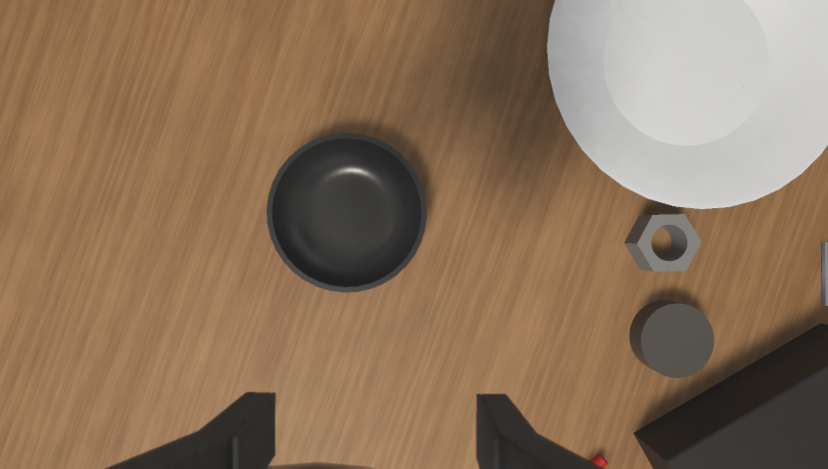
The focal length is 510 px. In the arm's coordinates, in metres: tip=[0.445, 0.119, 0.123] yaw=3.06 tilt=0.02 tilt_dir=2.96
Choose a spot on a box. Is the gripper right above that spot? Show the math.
Box: at (752, 415)
Going straight down, the gripper lands at: (387, 330)
Gap right in the image ≈ 0.193 m
Gap up in the image ≈ -0.035 m
Image right, in the arm's axes = (cos(yaw), sin(yaw)) = (cos(3.06), sin(3.06)) = (-0.997, 0.082)
Image up, in the arm's axes = (-sin(yaw), cos(yaw)) = (-0.082, -0.997)
Move = gap right * image right + gap up * image up = 0.193 * (-0.997, 0.082) + (-0.035) * (-0.082, -0.997) = (-0.190, 0.051) m
Target = tip + move = (0.445, 0.119) + (-0.190, 0.051) = (0.255, 0.170) m
Length of the move = sqrt((-0.190)^2 + 0.051^2) = 0.197 m
Lined up (within 0.02 m)? 0.197 >= 0.02, so no
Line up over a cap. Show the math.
Cap: at (672, 338)
Going straight down, the gripper lands at: (387, 330)
Gap right in the image ≈ 0.163 m
Gap up in the image ≈ -0.001 m
Image right, in the arm's axes = (cos(yaw), sin(yaw)) = (cos(3.06), sin(3.06)) = (-0.997, 0.082)
Image up, in the arm's axes = (-sin(yaw), cos(yaw)) = (-0.082, -0.997)
Move = gap right * image right + gap up * image up = 0.163 * (-0.997, 0.082) + (-0.001) * (-0.082, -0.997) = (-0.162, 0.014) m
Target = tip + move = (0.445, 0.119) + (-0.162, 0.014) = (0.283, 0.133) m
Length of the move = sqrt((-0.162)^2 + 0.014^2) = 0.163 m
Lined up before moving (within 0.02 m)? 0.163 >= 0.02, so no
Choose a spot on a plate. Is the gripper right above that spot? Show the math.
Plate: at (693, 93)
Going straight down, the gripper lands at: (387, 330)
Gap right in the image ≈ 0.179 m
Gap up in the image ≈ 0.142 m
Image right, in the arm's axes = (cos(yaw), sin(yaw)) = (cos(3.06), sin(3.06)) = (-0.997, 0.082)
Image up, in the arm's axes = (-sin(yaw), cos(yaw)) = (-0.082, -0.997)
Move = gap right * image right + gap up * image up = 0.179 * (-0.997, 0.082) + 0.142 * (-0.082, -0.997) = (-0.190, -0.127) m
Target = tip + move = (0.445, 0.119) + (-0.190, -0.127) = (0.255, -0.008) m
Length of the move = sqrt((-0.190)^2 + (-0.127)^2) = 0.229 m
Lined up (within 0.02 m)? 0.229 >= 0.02, so no
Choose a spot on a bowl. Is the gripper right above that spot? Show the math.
Bowl: at (347, 212)
Going straight down, the gripper lands at: (387, 330)
Gap right in the image ≈ -0.024 m
Gap up in the image ≈ 0.069 m
Image right, in the arm's axes = (cos(yaw), sin(yaw)) = (cos(3.06), sin(3.06)) = (-0.997, 0.082)
Image up, in the arm's axes = (-sin(yaw), cos(yaw)) = (-0.082, -0.997)
Move = gap right * image right + gap up * image up = -0.024 * (-0.997, 0.082) + 0.069 * (-0.082, -0.997) = (0.018, -0.071) m
Target = tip + move = (0.445, 0.119) + (0.018, -0.071) = (0.463, 0.048) m
Length of the move = sqrt(0.018^2 + (-0.071)^2) = 0.073 m
Lined up (within 0.02 m)? 0.073 >= 0.02, so no
